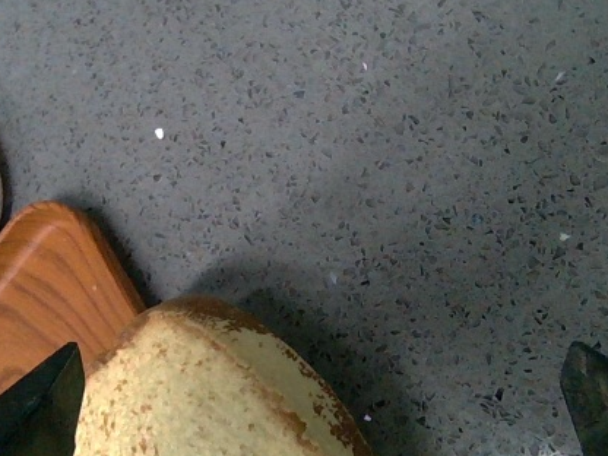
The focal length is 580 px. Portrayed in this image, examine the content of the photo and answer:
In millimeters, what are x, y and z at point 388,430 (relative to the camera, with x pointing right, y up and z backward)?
(24, -59, -171)

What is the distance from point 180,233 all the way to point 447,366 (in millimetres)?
102

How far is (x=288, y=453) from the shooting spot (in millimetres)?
139

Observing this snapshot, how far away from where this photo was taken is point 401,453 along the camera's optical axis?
0.168 metres

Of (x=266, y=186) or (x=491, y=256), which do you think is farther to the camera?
(x=266, y=186)

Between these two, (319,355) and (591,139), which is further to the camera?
(319,355)

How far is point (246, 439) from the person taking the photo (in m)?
0.146

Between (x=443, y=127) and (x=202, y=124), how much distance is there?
86 millimetres

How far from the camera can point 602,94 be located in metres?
0.150

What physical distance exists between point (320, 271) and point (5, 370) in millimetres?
159

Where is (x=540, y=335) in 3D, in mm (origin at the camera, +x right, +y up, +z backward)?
(60, -28, -154)

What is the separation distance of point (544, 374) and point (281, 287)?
8.0 cm

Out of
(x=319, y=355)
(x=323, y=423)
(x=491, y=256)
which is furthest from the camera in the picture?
(x=319, y=355)

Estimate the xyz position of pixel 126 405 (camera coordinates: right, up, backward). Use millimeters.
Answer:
(-53, -53, -171)

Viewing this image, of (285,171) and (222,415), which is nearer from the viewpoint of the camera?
(222,415)

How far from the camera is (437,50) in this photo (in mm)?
169

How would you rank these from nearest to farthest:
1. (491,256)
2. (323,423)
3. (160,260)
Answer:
1. (323,423)
2. (491,256)
3. (160,260)

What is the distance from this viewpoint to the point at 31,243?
0.787 ft

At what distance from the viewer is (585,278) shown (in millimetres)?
150

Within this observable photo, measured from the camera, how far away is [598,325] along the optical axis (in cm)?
14.8

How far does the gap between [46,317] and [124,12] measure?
0.129 m

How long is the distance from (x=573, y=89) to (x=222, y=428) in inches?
4.94

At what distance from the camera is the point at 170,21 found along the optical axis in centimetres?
21.6
